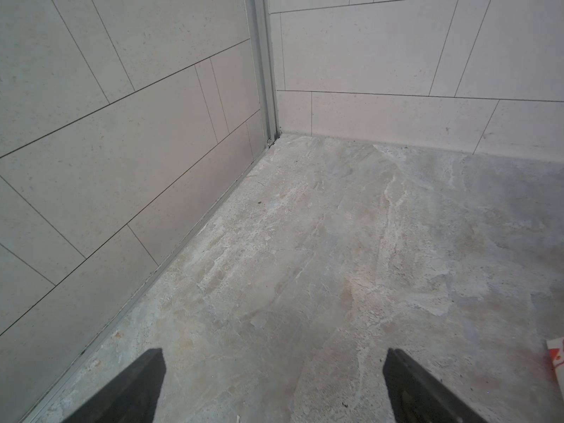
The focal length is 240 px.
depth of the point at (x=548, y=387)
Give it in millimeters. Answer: 188
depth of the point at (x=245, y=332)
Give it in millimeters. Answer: 238
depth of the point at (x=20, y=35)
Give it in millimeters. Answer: 186
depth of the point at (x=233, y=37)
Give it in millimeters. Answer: 395
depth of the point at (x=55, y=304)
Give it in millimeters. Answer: 232
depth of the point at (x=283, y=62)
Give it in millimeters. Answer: 496
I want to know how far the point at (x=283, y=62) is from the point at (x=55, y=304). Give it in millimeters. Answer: 514
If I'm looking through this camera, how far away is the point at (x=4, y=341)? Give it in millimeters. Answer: 200
